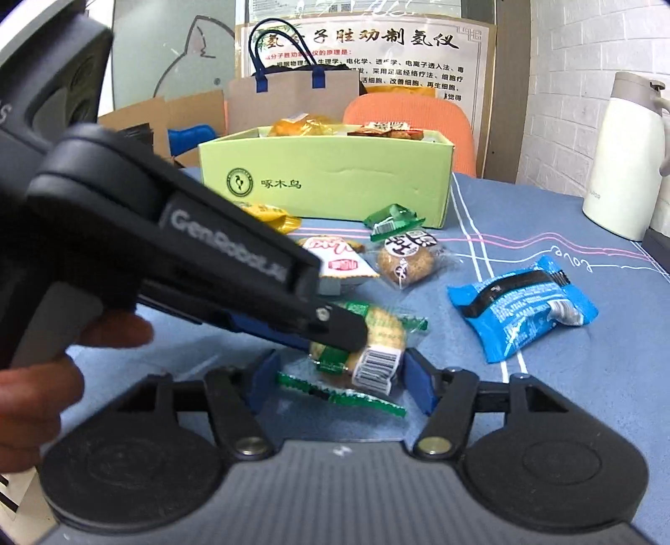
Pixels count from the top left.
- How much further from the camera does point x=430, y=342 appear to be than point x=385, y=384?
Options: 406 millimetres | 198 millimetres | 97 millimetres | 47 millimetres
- 47 millimetres
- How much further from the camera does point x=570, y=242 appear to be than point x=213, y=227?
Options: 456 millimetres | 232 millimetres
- 232 millimetres
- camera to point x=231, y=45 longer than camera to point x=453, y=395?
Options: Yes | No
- Yes
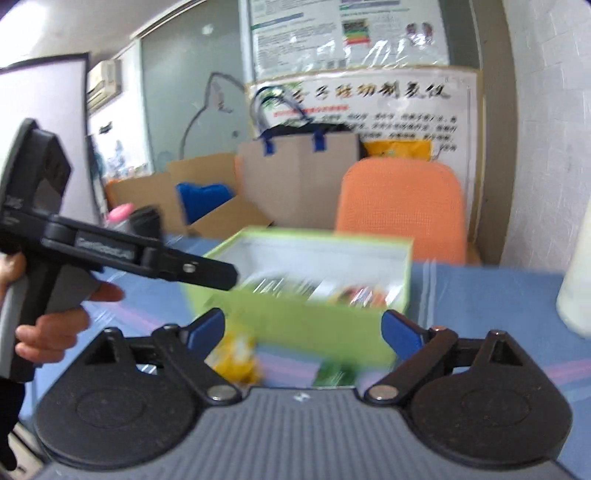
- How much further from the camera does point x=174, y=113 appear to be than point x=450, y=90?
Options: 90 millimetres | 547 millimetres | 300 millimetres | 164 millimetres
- 547 millimetres
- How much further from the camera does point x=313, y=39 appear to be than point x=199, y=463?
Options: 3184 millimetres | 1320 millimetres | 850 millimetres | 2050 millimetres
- 850 millimetres
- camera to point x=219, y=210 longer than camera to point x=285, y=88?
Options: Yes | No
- No
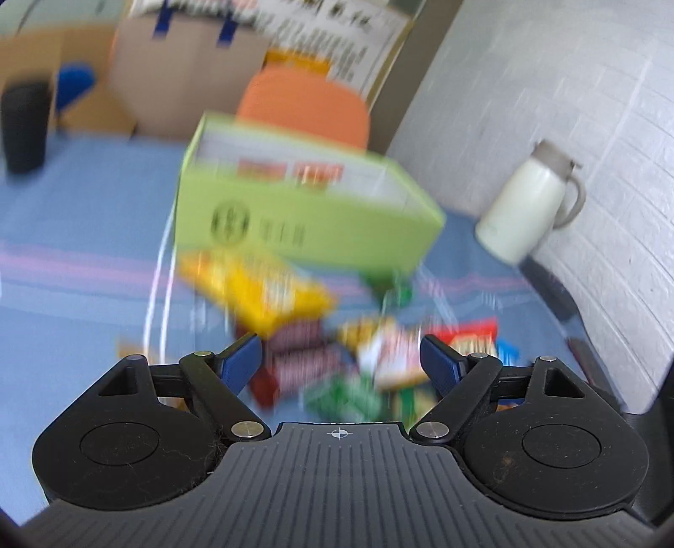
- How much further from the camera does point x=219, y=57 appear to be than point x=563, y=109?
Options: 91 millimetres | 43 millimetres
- 91 millimetres
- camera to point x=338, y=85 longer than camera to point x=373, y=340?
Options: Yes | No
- Yes
